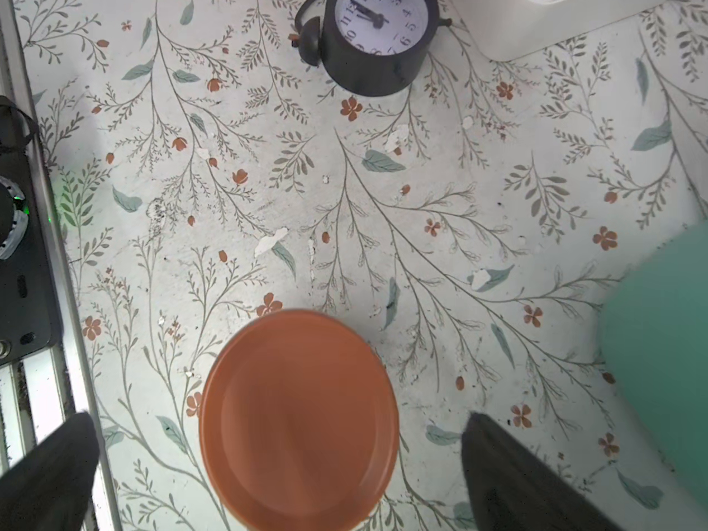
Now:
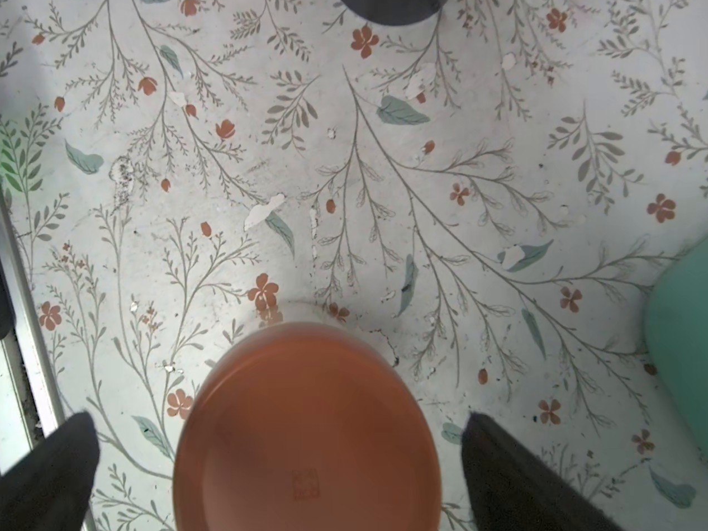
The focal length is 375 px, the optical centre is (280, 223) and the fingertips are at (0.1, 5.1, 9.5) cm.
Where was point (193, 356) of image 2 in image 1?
[209, 363]
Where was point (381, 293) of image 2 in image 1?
[369, 309]
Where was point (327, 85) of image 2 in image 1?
[322, 142]
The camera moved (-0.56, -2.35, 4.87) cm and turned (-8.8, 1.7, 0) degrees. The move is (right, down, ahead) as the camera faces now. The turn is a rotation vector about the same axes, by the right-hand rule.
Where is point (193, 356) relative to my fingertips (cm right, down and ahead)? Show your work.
Same point in image 1: (209, 363)
Lens distortion: small
With the camera's turn undone = (209, 363) rotated by (8.8, -1.7, 0) degrees = (201, 301)
Shift in y = 301 - 356 = -55 px
Pixels from centre = 301 - 223 = 78 px
Depth = (focal length * move down - pixels from centre * move ahead) / shift = (375 * (-2.35) - 78 * 4.87) / (-55) = (-881.25 - 379.86) / (-55) = -1261.11 / (-55) = 22.9 cm
Right of the camera: about -5.4 cm
Down from the camera: about 7.6 cm
From the fingertips = (right, down, depth) - fingertips = (-5.4, 7.6, 22.9) - (0.1, 5.1, 9.5) = (-5.5, 2.5, 13.4) cm
Between the fingers? no
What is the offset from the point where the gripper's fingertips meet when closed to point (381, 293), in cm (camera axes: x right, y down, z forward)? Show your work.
Same point in image 1: (369, 309)
Lens distortion: small
With the camera's turn undone = (369, 309) rotated by (8.8, -1.7, 0) degrees = (355, 250)
Shift in y = 250 - 293 = -43 px
Pixels from centre = 250 - 223 = 27 px
Depth = (focal length * move down - pixels from centre * move ahead) / shift = (375 * (-2.35) - 27 * 4.87) / (-43) = (-881.25 - 131.49) / (-43) = -1012.74 / (-43) = 23.6 cm
Right of the camera: about 6.3 cm
Down from the camera: about 4.0 cm
From the fingertips = (right, down, depth) - fingertips = (6.3, 4.0, 23.6) - (0.1, 5.1, 9.5) = (6.2, -1.1, 14.1) cm
Between the fingers? no
